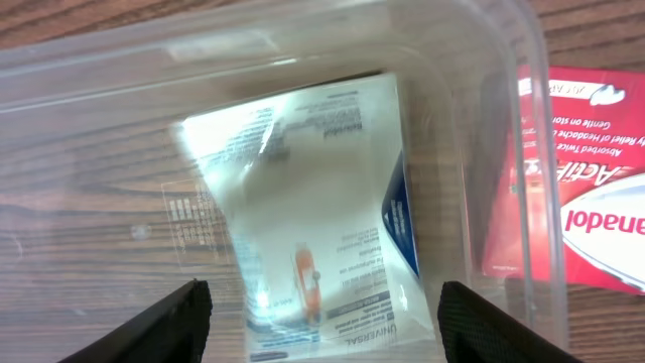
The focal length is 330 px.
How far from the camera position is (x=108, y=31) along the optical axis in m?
0.167

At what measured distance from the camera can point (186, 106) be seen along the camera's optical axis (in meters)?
0.170

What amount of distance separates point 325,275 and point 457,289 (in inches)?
2.17

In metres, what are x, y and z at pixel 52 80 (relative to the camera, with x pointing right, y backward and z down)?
(-0.144, -0.174, -0.054)

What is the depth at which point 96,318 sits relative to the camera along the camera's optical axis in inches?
7.70

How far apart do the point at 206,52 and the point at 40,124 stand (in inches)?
4.05

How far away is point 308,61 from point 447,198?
9.8cm

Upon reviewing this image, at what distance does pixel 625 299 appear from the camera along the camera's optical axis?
0.167 m

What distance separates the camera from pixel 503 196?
0.163 m

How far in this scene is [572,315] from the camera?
171 millimetres

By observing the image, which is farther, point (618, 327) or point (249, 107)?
point (618, 327)

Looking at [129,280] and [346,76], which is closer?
[346,76]

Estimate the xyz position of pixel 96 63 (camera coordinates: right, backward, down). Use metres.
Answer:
(-0.118, -0.171, -0.062)

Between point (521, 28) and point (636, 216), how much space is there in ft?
0.307

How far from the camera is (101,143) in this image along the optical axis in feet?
0.582

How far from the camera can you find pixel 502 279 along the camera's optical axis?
0.561 ft

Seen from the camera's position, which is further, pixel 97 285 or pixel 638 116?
pixel 97 285
